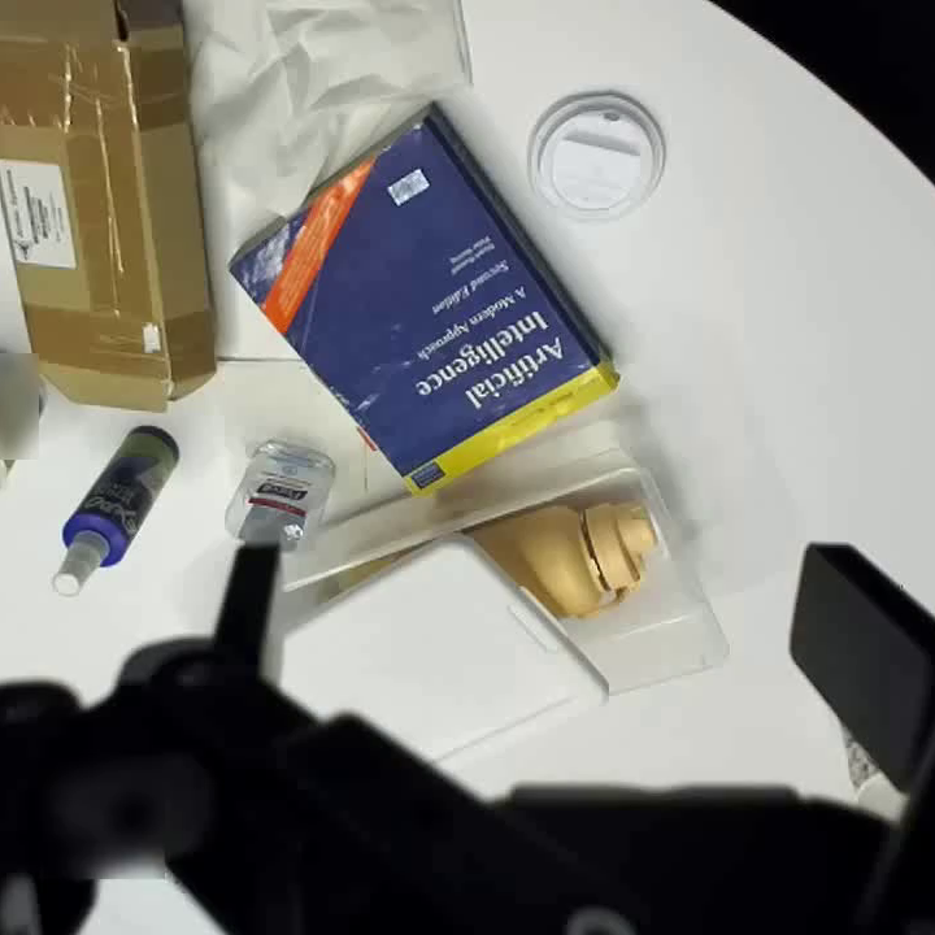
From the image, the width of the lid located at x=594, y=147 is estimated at 9.0 centimetres.
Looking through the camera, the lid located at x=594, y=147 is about 65.5 centimetres away.
